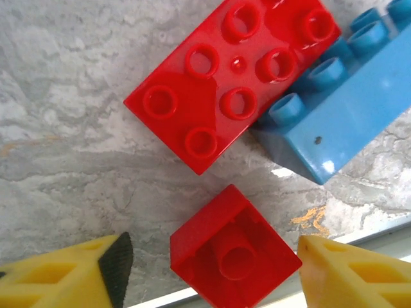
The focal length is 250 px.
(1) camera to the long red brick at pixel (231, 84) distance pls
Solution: ~7.4 cm.
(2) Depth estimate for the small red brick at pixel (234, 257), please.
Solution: ~8.3 cm.
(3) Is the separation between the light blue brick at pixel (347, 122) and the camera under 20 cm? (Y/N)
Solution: Y.
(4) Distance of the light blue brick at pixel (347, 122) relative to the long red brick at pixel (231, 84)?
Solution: ~3.4 cm.
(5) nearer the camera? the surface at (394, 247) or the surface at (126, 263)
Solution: The surface at (126, 263).
